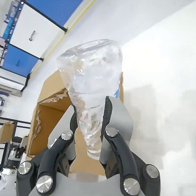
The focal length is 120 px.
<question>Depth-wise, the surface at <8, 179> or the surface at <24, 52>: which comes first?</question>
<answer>The surface at <8, 179></answer>
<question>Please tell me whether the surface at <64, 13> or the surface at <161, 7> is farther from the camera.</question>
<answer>The surface at <64, 13></answer>
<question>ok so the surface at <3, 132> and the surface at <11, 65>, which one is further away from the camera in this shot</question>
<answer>The surface at <11, 65></answer>
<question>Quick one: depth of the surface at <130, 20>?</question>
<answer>1.53 m</answer>
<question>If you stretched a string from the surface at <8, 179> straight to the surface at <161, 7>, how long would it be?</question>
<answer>1.87 m</answer>
